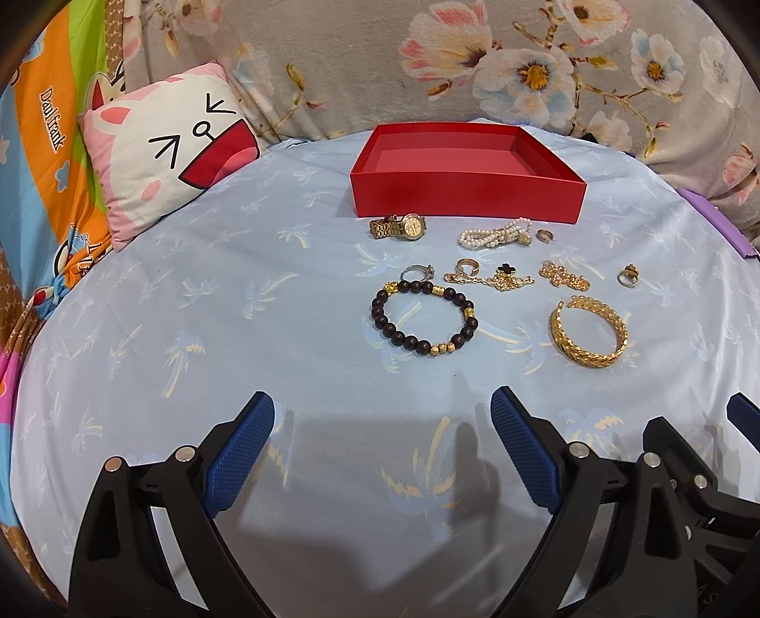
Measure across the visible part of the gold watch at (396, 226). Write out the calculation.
True span ≈ 4.9 cm
Endpoints: (369, 226), (425, 226)
Apparent span = 425 - 369 = 56 px
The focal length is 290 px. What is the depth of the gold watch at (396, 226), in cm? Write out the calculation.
Depth = focal length * true span / apparent span = 290 * 4.9 / 56 = 25.4 cm
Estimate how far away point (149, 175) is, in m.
0.341
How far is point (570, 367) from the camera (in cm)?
14.1
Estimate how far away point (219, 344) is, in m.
0.178
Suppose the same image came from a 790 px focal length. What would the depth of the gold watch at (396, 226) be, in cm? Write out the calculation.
Depth = focal length * true span / apparent span = 790 * 4.9 / 56 = 69.1 cm
